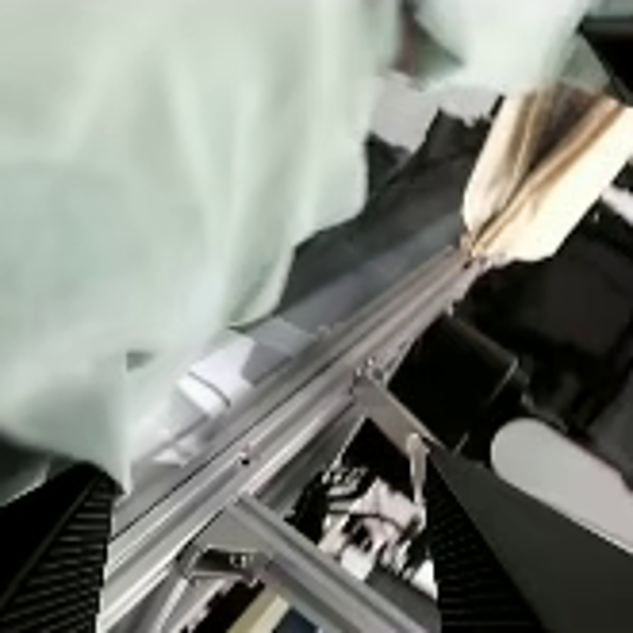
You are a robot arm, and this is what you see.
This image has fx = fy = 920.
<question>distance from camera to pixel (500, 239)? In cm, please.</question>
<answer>From the viewpoint of this photo, pixel (500, 239) is 92.4 cm away.</answer>
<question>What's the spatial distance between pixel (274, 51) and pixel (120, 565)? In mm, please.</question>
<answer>The distance separating pixel (274, 51) and pixel (120, 565) is roughly 254 mm.</answer>
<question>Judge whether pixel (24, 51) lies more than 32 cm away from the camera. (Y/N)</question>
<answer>N</answer>
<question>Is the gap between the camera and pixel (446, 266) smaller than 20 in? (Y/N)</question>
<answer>N</answer>
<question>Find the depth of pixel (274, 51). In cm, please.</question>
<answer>Pixel (274, 51) is at a depth of 20.7 cm.</answer>
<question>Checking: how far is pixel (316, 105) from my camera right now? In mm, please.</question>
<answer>From where the picture was taken, pixel (316, 105) is about 248 mm away.</answer>
